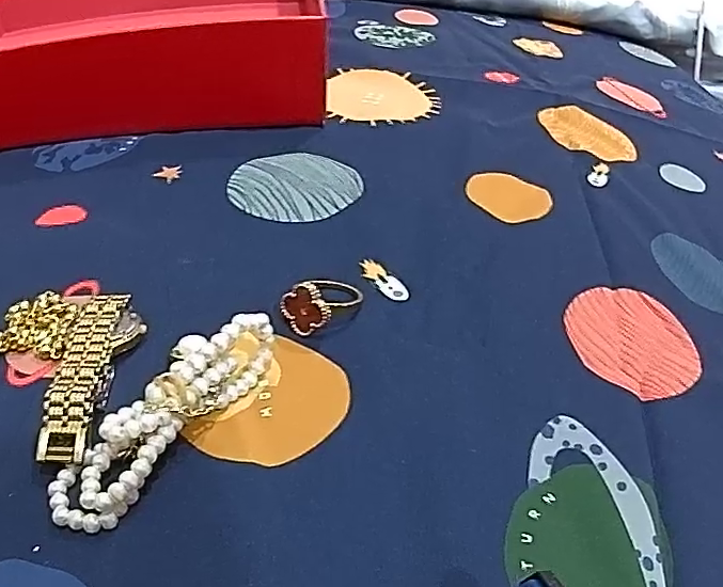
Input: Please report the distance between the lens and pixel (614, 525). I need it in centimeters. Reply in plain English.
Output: Around 14.0 centimetres.
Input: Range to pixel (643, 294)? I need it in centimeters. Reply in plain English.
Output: I'd say 21.0 centimetres.
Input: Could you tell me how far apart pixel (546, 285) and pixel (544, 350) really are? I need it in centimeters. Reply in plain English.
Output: Just about 3.1 centimetres.
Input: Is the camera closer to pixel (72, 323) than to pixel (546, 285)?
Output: Yes
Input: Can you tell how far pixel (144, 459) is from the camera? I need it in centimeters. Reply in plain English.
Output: It's about 13.7 centimetres away.
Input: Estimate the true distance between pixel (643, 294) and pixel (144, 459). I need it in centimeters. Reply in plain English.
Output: About 16.6 centimetres apart.
